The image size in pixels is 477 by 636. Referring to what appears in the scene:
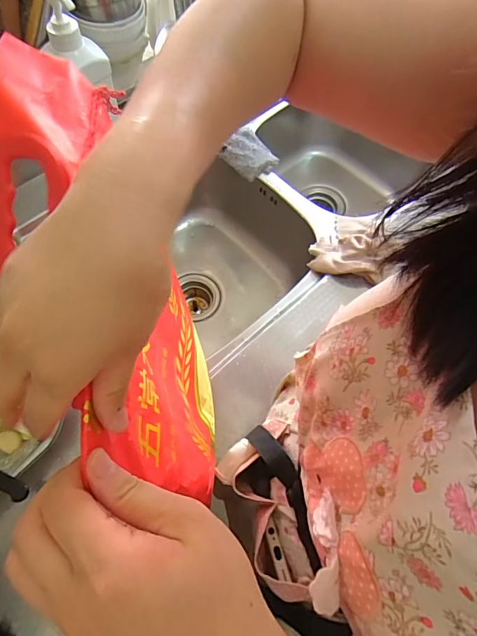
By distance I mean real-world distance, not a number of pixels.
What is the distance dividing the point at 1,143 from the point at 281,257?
63.9cm

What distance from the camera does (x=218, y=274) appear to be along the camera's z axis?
85.1 centimetres

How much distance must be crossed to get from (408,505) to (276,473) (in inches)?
9.40

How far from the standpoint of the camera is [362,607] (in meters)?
0.245

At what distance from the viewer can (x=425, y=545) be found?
0.642ft

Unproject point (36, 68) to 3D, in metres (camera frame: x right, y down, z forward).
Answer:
(-0.125, -0.155, 0.225)

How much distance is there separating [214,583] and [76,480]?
7.7cm

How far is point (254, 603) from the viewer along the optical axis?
0.185m

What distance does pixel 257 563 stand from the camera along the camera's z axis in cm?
42.0

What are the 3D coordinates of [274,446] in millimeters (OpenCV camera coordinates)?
(36, 135, 435)

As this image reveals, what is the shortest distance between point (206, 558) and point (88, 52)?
0.595m

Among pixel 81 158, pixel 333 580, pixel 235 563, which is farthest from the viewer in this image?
pixel 333 580

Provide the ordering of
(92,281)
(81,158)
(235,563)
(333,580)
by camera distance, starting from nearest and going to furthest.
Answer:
(92,281) → (235,563) → (81,158) → (333,580)

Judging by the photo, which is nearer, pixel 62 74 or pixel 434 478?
pixel 434 478

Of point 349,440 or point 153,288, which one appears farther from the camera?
point 349,440

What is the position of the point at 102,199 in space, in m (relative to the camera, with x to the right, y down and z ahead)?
(-0.057, -0.050, 0.157)

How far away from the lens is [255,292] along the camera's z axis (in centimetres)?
82.9

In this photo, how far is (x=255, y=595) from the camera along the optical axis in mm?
190

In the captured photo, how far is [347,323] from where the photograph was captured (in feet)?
0.951

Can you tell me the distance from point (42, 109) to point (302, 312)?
444mm

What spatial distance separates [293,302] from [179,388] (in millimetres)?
280

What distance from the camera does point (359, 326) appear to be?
278mm
